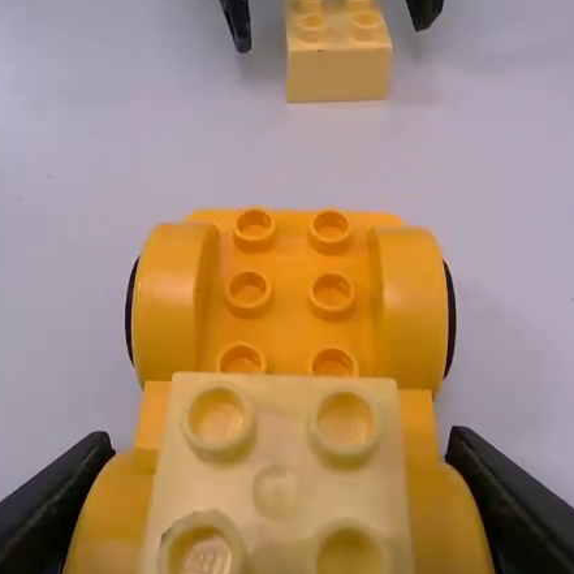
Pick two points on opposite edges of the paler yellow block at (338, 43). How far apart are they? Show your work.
Actual size ≈ 3.2 cm
Endpoints: (287, 44), (391, 42)
Apparent size = sqrt((391 - 287)^2 + (44 - 42)^2) = 104 px
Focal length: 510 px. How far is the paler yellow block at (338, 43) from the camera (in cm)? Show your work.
Distance = focal length * actual size / apparent size = 510 * 3.2 / 104 = 15.7 cm
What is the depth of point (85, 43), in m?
0.193
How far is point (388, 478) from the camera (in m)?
0.064
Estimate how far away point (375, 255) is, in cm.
9.7
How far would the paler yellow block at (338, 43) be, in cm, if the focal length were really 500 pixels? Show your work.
Distance = focal length * actual size / apparent size = 500 * 3.2 / 104 = 15.4 cm
